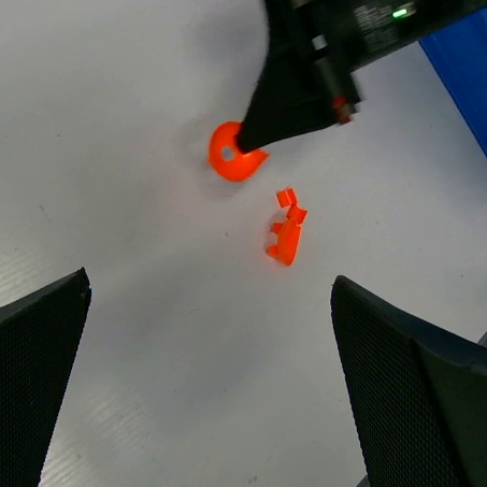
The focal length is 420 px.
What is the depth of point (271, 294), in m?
0.410
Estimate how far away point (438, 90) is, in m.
0.544
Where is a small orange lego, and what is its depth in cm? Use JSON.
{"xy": [233, 165], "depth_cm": 33.8}
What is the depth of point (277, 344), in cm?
40.4
